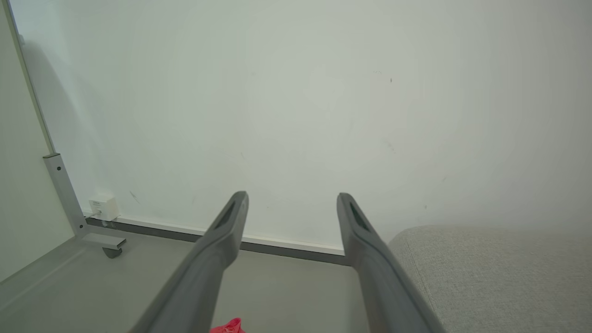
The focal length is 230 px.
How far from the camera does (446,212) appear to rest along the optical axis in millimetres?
639

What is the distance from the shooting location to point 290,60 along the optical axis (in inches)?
22.58

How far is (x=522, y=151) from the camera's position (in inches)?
21.00

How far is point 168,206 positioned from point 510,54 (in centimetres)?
109.8

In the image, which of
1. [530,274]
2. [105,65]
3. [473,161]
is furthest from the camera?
[105,65]

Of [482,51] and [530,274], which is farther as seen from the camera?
[482,51]

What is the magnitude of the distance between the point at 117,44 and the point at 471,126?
1011mm

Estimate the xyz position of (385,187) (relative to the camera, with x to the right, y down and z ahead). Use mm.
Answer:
(266, 11, 649)

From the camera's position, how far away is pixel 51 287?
68.2 cm

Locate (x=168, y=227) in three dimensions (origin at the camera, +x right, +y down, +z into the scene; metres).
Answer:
(-0.496, 0.175, 0.887)

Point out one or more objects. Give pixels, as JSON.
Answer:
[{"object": "clothing", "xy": [229, 326]}]

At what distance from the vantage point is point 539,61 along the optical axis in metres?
0.457

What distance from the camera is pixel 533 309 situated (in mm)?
235

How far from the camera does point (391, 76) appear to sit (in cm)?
53.8

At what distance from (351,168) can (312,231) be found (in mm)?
259

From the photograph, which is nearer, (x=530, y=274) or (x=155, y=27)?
(x=530, y=274)

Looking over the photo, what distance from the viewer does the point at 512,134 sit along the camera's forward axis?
0.526 metres

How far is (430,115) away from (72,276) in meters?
1.204
